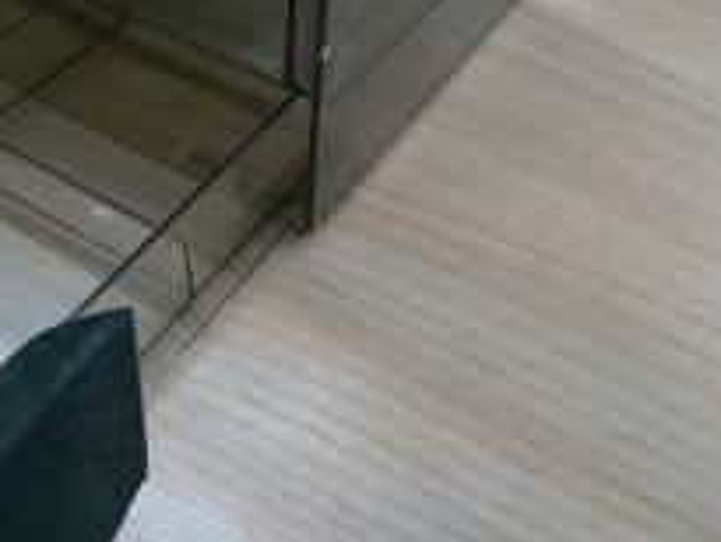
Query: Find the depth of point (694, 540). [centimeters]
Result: 14 cm
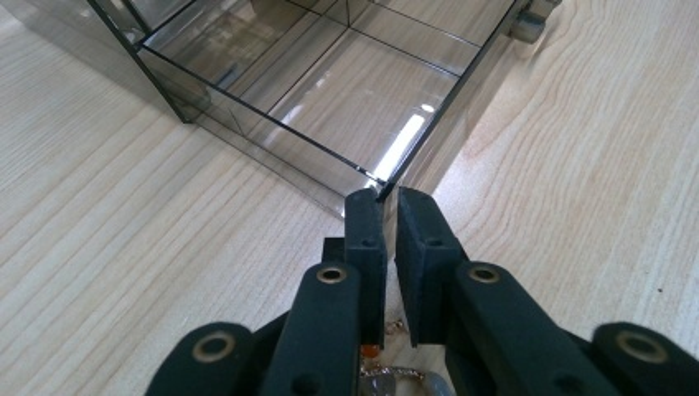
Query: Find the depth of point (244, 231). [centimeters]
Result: 13 cm
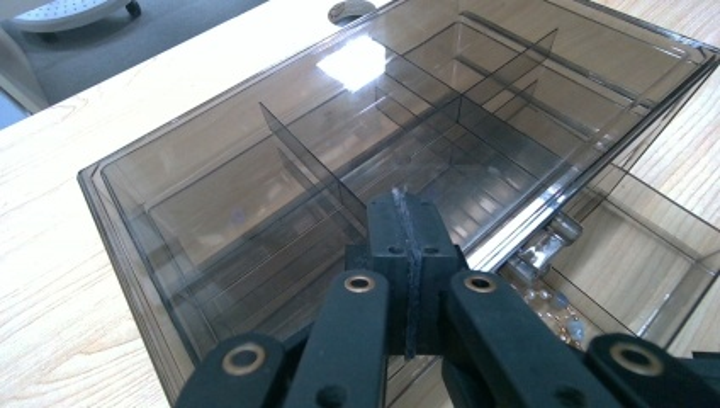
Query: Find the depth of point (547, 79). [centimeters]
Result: 21 cm
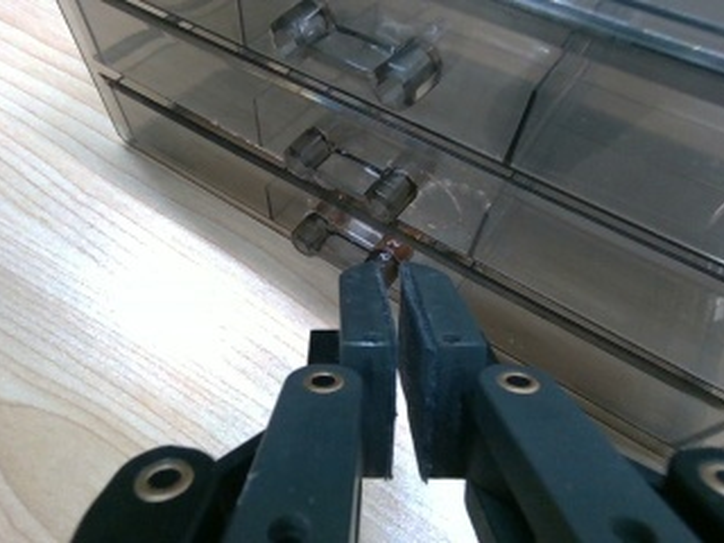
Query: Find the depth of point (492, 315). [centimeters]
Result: 14 cm
